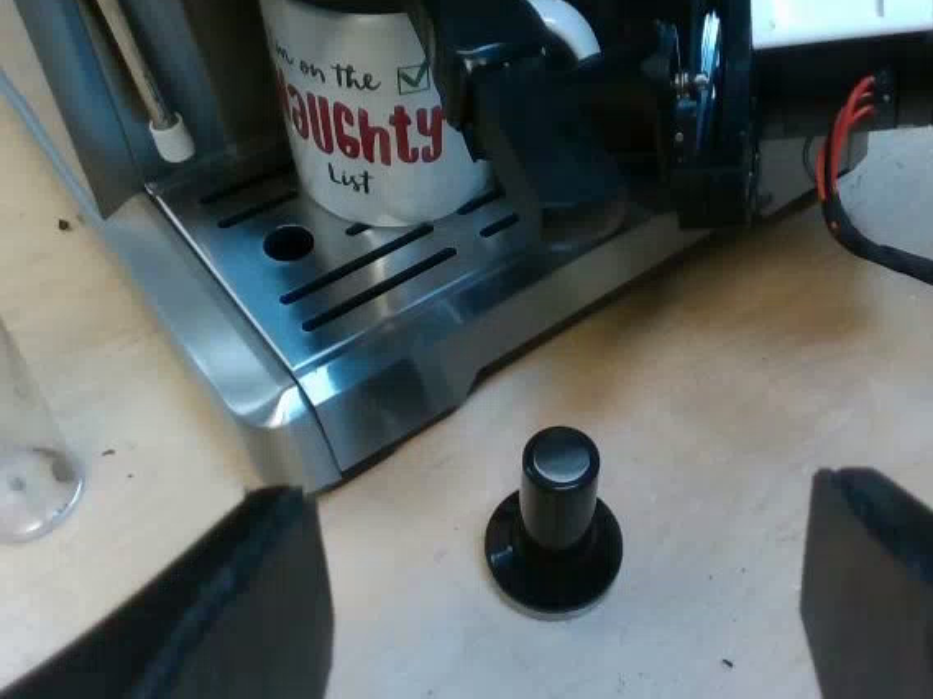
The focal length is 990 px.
**Question:** Looking at the picture, what's the actual width of the tamper seen at column 554, row 522?
**Answer:** Approximately 46 mm.

**Question:** Depth reading at the mug seen at column 370, row 109?
**Answer:** Around 336 mm.

**Question:** How far apart, point to point, are the table seen at column 739, row 371 and the tamper seen at column 554, row 522?
**Answer:** roughly 133 mm

